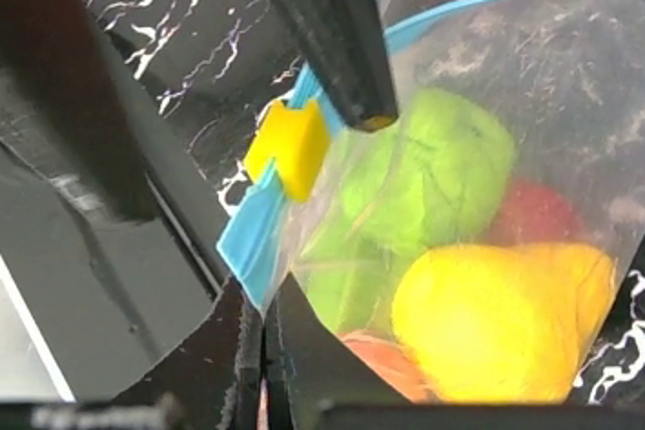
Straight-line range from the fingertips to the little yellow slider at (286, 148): 4.8 centimetres.
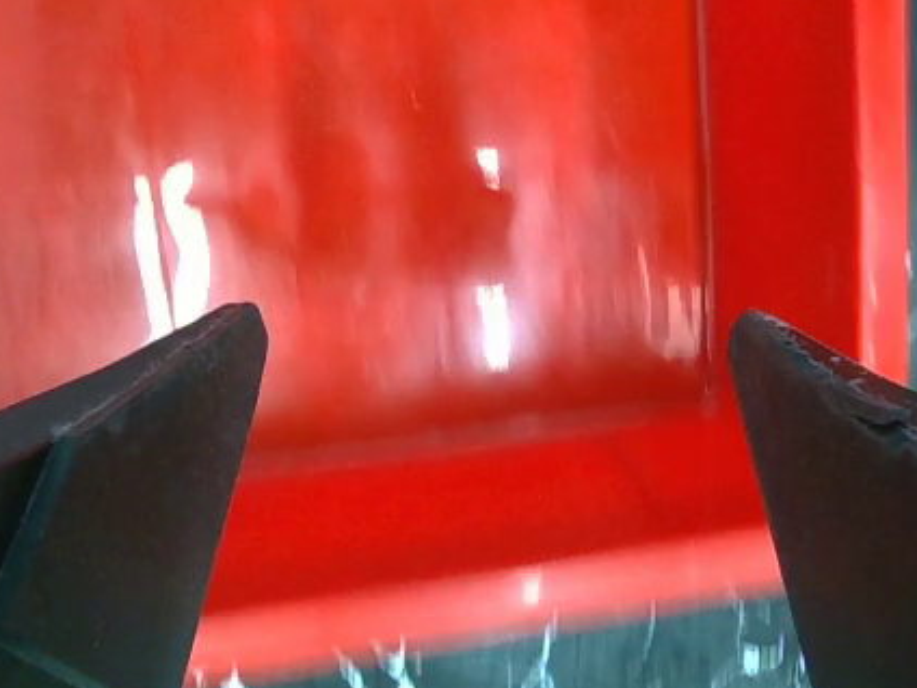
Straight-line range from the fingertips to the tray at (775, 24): 12.9 centimetres.
